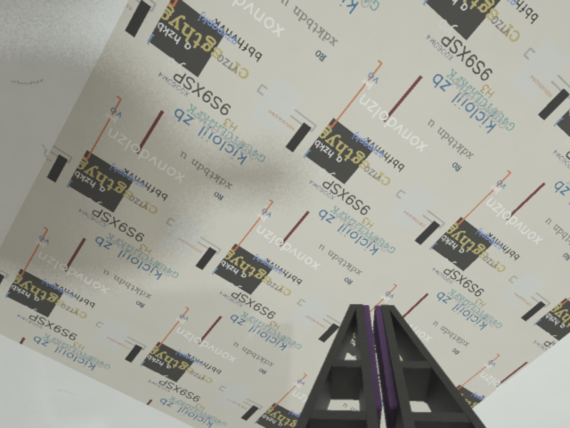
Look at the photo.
Input: To get my fingers lined up with the point at 188,419, which way and how far do I move sideways? Roughly is fine.
Output: left by 3 inches
Input: Would a 2 inches advance of the TCP along its approach vector fall short of the sheet of paper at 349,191?
Output: yes
Input: Along the tool's pointing axis, how far past the tip is the point at 102,153? Roughly is fine.
Output: around 3 inches
Input: In the direction the gripper is pointing, how far off is the point at 555,36? Roughly is fine.
Output: around 3 inches
Input: Lateral shift needed to align the end effector with the point at 102,153? Roughly is fine.
Output: left by 3 inches
Input: Can you confirm the jaws are lined up with the point at 555,36 to within 1 inch?
Output: no
Input: Seen from my wrist camera, is the point at 188,419 above or below my line, and how far? Roughly is fine.
Output: down by 5 inches
